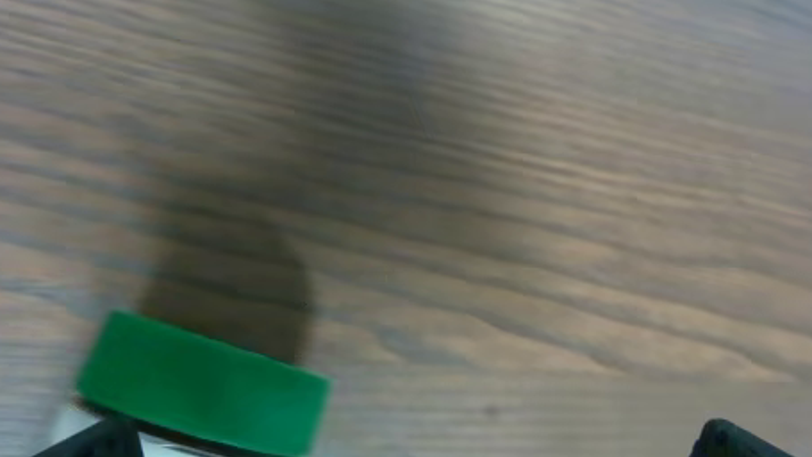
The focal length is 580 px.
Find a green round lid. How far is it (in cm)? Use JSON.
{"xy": [168, 377], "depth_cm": 13.7}
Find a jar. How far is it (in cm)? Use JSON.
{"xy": [223, 406], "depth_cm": 14.0}
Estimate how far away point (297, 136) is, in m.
0.22
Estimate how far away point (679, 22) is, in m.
0.30
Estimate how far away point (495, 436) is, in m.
0.23
